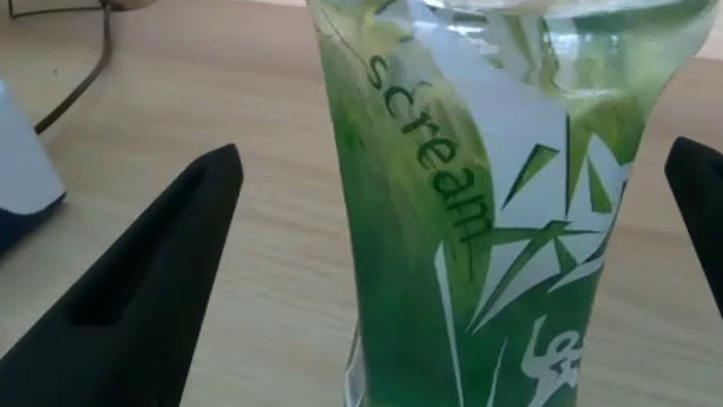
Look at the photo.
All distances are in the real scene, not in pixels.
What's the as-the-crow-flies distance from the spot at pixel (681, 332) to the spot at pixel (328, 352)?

The Euclidean distance from the spot at pixel (681, 332) to the spot at pixel (328, 352) measures 5.5 inches.

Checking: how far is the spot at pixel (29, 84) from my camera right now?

The z-distance from the camera to the spot at pixel (29, 84) is 16.0 inches.

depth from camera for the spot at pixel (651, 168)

Measured from the camera, the spot at pixel (651, 168) is 11.3 inches away.

